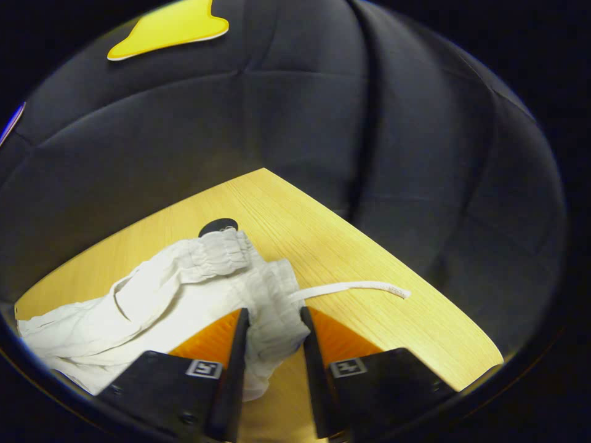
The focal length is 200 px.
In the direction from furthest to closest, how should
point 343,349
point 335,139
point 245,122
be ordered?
point 335,139
point 245,122
point 343,349

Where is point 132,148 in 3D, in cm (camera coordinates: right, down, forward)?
(-20.8, -11.2, 17.5)

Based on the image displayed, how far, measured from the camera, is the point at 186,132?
0.21 m

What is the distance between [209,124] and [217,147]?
0.148ft

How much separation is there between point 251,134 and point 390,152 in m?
0.32

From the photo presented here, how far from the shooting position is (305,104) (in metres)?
0.28

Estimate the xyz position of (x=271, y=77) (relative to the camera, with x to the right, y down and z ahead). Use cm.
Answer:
(-2.6, -23.8, 21.4)

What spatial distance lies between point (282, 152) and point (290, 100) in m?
0.11

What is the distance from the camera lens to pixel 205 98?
7.43 inches

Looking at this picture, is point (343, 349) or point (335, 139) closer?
point (343, 349)

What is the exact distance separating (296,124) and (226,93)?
0.14 m

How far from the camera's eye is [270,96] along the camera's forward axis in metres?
0.24

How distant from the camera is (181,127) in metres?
0.20

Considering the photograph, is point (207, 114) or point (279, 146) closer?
point (207, 114)

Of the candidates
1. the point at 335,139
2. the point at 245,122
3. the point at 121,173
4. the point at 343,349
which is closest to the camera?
the point at 343,349

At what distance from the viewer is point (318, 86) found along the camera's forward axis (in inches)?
10.39

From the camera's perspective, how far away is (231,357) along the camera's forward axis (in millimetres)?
64

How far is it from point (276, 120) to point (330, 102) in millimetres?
121

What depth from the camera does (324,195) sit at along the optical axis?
494 millimetres

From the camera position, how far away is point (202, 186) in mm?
306

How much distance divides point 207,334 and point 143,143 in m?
0.26

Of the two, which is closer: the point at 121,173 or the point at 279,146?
the point at 121,173

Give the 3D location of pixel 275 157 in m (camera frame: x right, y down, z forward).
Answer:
(-0.035, -0.133, 0.345)
